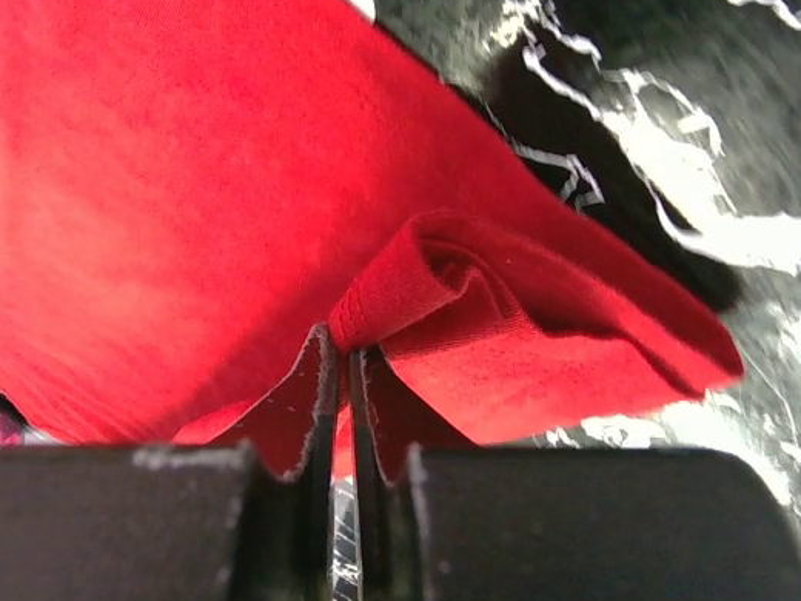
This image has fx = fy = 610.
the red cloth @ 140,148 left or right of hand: left
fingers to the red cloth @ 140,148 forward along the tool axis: 93 mm
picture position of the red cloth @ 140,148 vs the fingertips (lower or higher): higher
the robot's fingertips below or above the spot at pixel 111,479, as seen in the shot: above
